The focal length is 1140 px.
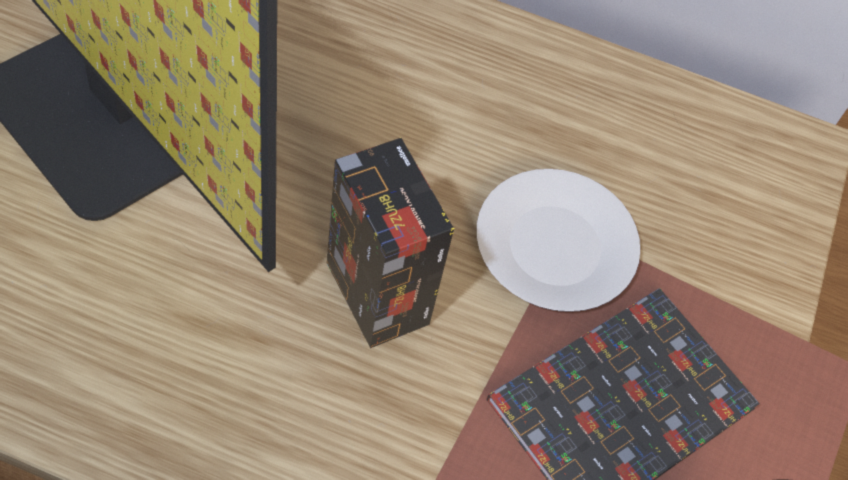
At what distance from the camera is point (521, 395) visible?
3.413 feet

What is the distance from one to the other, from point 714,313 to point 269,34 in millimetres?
585

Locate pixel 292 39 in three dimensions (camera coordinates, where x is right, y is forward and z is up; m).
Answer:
(-0.144, 1.246, 0.219)

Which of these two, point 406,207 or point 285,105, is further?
point 285,105

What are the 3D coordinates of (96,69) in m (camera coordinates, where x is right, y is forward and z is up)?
(-0.308, 1.074, 0.161)

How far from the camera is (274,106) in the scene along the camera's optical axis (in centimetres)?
80.3

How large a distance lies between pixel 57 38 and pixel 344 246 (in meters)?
0.42

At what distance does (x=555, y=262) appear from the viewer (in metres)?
1.13

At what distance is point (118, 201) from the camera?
1.10 metres

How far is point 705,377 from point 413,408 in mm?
277

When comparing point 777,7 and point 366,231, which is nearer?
point 366,231

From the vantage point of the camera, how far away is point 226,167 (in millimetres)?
933

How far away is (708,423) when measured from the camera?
3.435 feet

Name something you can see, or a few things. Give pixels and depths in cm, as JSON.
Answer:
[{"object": "plate", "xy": [558, 239], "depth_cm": 114.4}, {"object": "book", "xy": [623, 398], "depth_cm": 105.0}]

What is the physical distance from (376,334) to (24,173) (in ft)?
1.27

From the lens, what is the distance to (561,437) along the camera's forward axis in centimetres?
102.3

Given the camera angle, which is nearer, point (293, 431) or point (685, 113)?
point (293, 431)

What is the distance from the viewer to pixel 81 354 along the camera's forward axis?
1.03 meters
